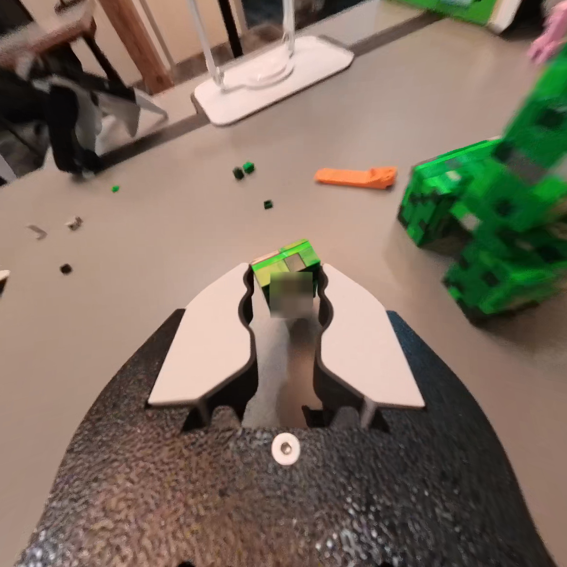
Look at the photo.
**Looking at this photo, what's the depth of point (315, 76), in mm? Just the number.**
340

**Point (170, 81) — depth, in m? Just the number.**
1.874

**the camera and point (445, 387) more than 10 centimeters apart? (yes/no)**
No

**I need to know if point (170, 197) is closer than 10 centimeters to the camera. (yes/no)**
No

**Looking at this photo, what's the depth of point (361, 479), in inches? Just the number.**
1.8

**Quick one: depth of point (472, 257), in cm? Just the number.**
12.8

